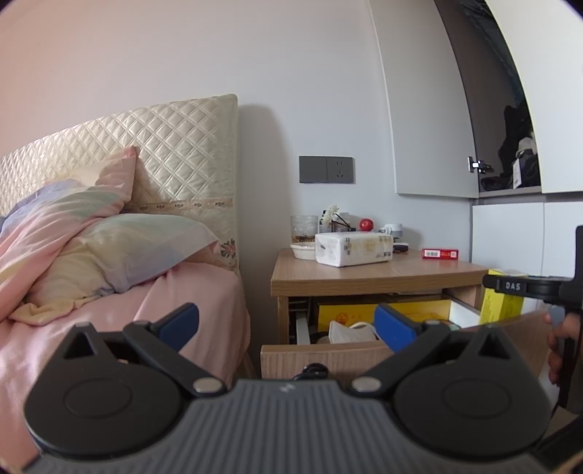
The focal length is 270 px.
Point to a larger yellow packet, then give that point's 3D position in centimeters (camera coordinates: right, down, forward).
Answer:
(346, 312), at (9.7, 11.8, 44.4)

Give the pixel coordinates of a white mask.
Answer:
[352, 330]

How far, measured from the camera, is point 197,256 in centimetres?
67.9

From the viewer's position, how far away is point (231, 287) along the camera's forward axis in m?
0.57

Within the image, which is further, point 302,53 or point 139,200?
point 302,53

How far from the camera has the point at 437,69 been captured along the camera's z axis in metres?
0.77

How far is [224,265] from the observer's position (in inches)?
28.34

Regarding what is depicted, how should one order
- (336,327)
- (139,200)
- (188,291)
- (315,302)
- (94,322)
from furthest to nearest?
(139,200)
(315,302)
(188,291)
(336,327)
(94,322)

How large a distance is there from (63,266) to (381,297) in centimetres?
53.1

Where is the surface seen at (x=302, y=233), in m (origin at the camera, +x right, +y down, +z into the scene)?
(0.036, -0.026, 0.726)

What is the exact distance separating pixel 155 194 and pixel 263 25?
747 millimetres

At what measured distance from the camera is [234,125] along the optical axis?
744 mm

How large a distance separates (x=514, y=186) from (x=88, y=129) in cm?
146.4

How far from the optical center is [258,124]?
0.81 meters

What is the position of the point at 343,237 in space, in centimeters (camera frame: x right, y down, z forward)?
(9.6, -1.0, 47.8)

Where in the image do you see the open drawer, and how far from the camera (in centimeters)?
(321, 359), 22.7 centimeters

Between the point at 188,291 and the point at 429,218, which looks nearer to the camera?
the point at 188,291

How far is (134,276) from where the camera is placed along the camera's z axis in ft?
1.27

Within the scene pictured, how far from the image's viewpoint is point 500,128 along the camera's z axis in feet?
2.58

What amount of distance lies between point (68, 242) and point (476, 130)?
1249mm
